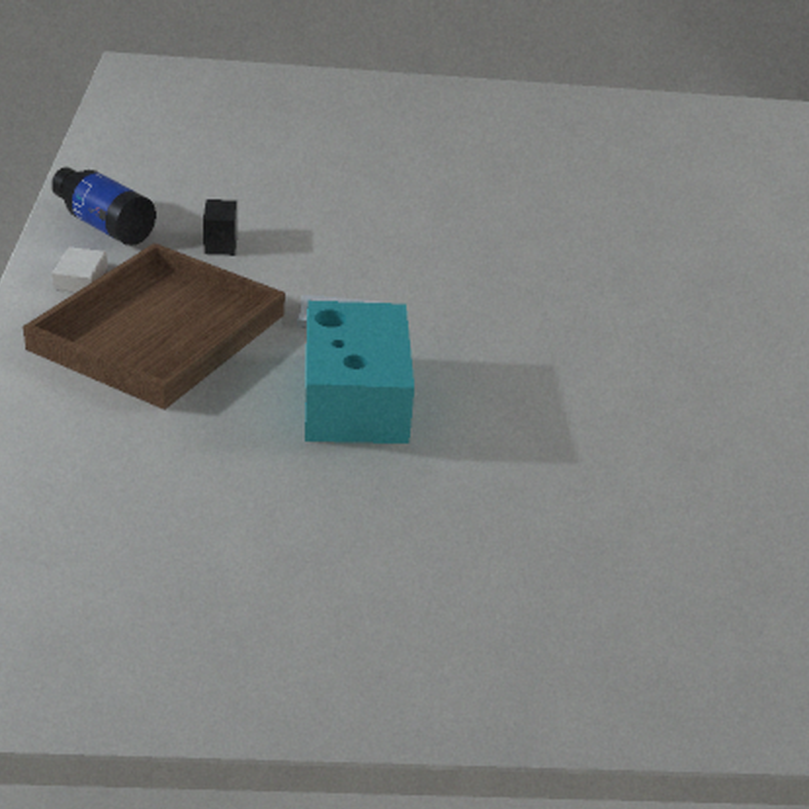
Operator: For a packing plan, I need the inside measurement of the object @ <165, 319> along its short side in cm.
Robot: 12.9
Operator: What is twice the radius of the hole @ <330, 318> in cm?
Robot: 2.6
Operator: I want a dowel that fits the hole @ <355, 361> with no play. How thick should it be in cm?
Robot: 1.9
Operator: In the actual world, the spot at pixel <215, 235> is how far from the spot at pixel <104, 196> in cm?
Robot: 10.7
